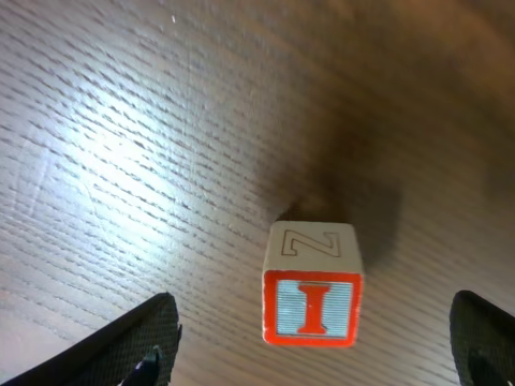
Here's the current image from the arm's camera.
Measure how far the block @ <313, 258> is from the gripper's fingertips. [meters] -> 0.019 meters.
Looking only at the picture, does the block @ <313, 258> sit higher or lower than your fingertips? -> Higher.
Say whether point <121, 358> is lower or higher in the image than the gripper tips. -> Lower.
